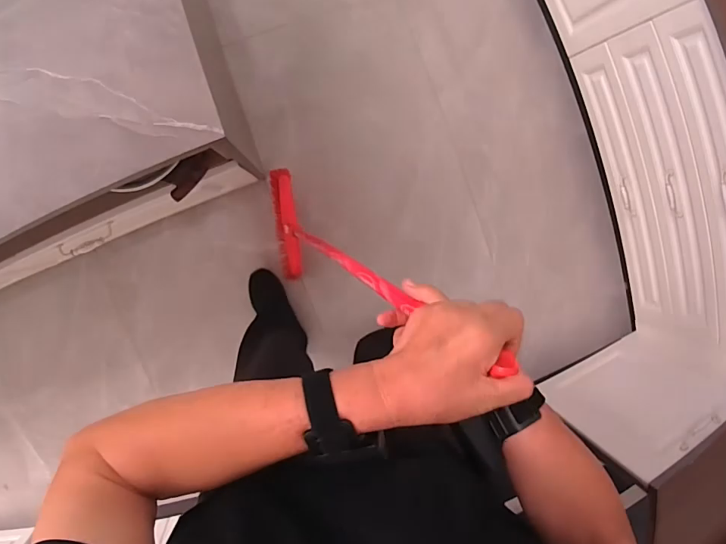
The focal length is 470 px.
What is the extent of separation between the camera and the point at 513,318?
358mm

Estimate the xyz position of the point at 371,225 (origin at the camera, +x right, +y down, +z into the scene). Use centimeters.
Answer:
(2.7, -14.0, 140.9)

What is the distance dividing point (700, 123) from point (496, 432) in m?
1.037

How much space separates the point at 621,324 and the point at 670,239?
50.5 centimetres

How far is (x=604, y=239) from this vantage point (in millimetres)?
1565

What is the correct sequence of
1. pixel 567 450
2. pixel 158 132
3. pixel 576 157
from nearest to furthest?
pixel 567 450
pixel 158 132
pixel 576 157

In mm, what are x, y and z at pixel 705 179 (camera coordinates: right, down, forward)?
(933, -228, 996)

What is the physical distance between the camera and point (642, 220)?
132.3 centimetres

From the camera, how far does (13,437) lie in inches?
51.04

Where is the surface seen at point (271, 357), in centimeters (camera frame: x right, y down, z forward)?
(-19.0, 18.3, 96.2)

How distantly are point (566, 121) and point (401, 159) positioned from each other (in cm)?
64.6

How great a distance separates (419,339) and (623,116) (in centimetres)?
127.2

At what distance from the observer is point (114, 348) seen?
1329mm

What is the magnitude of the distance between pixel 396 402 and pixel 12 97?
0.563m

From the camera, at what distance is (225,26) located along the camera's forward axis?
1.290 meters

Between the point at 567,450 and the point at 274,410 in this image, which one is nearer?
the point at 274,410

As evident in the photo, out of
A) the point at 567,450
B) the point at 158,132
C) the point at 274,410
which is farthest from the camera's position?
the point at 158,132

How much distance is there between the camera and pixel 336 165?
137.8 centimetres

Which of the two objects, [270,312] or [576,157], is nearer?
[270,312]

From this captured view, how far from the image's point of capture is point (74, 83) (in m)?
0.443

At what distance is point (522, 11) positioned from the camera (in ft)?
4.634

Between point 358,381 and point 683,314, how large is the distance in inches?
53.97

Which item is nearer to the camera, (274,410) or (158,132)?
(274,410)
